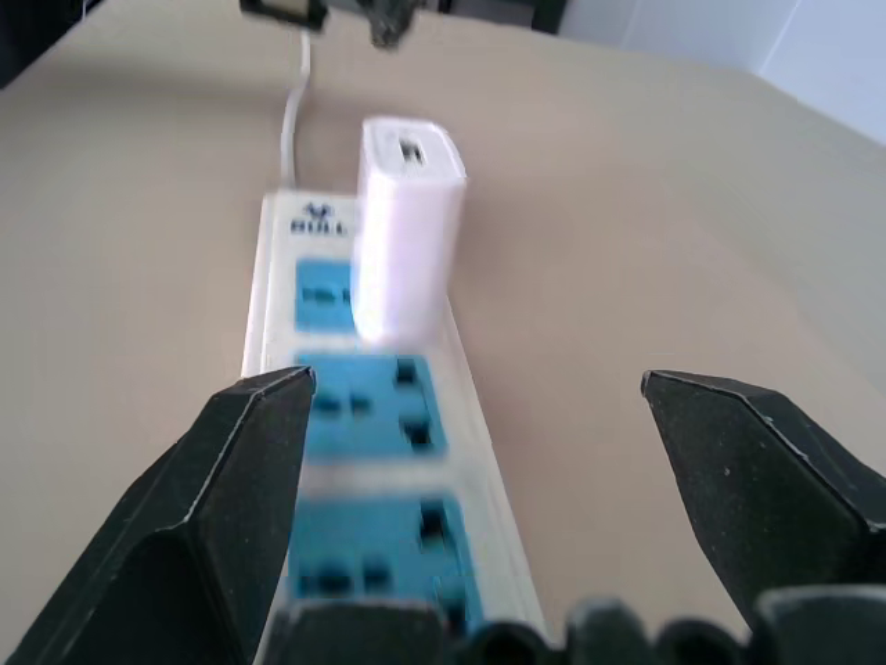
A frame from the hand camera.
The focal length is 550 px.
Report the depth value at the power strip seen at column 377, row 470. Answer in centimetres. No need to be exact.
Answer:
13 centimetres
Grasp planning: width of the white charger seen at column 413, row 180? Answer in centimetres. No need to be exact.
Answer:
3 centimetres
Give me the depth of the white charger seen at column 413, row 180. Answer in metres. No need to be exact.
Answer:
0.14 metres
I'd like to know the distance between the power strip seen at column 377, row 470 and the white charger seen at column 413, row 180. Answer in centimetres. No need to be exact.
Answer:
7 centimetres
